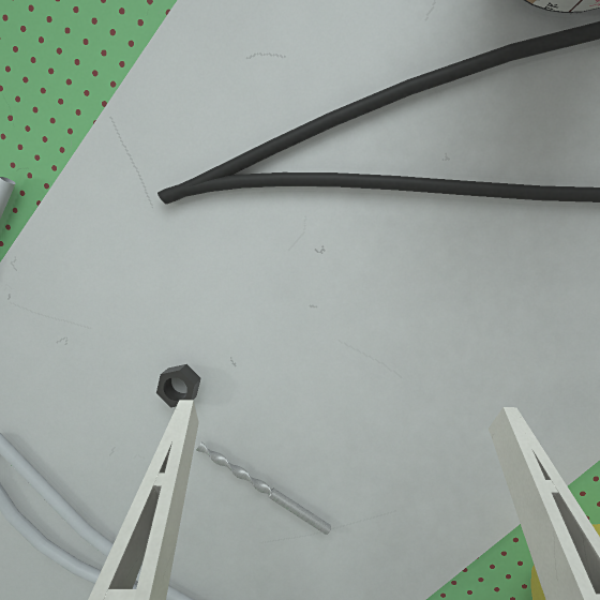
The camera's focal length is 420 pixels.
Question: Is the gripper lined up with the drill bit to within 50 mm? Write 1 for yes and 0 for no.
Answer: 0

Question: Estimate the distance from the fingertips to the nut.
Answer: Approx. 96 mm

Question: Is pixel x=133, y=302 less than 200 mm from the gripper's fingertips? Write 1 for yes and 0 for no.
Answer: 1

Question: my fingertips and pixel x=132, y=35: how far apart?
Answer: Approx. 170 mm

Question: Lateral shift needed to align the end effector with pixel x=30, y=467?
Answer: Left by 148 mm

